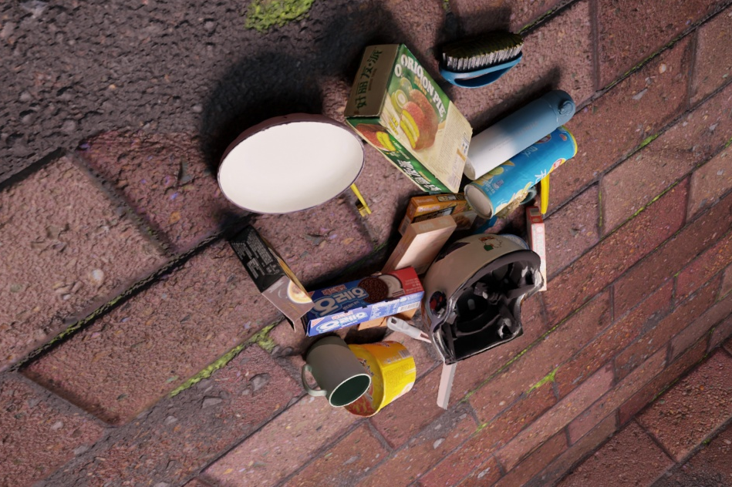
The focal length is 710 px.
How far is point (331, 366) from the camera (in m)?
1.228
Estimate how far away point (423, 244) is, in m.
1.215
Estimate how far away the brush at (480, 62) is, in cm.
104.0
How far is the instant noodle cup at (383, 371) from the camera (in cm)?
135.7
